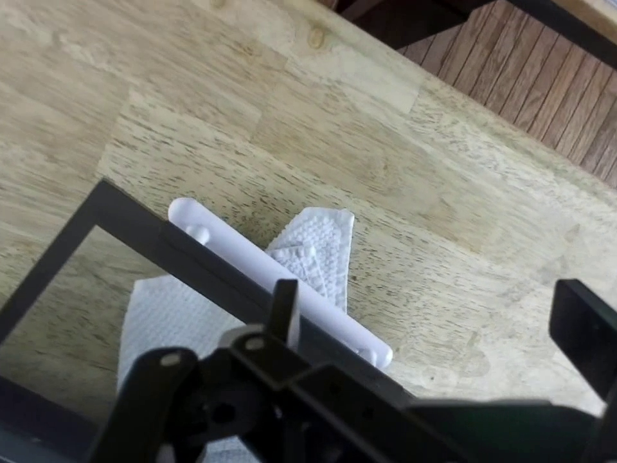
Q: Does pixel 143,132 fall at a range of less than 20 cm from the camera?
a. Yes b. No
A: b
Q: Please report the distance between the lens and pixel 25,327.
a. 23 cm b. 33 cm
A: b
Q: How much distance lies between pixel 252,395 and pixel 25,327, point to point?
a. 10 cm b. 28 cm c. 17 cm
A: b
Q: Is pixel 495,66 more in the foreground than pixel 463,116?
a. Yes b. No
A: b
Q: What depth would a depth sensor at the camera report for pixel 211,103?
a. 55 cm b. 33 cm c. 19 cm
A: b
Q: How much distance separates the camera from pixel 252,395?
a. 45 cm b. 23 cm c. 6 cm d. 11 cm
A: d
